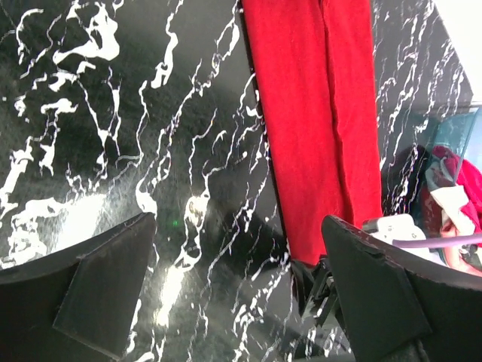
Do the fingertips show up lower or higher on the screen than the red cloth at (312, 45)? Lower.
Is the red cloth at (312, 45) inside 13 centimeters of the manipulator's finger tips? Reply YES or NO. NO.
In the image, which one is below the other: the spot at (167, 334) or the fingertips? The spot at (167, 334).
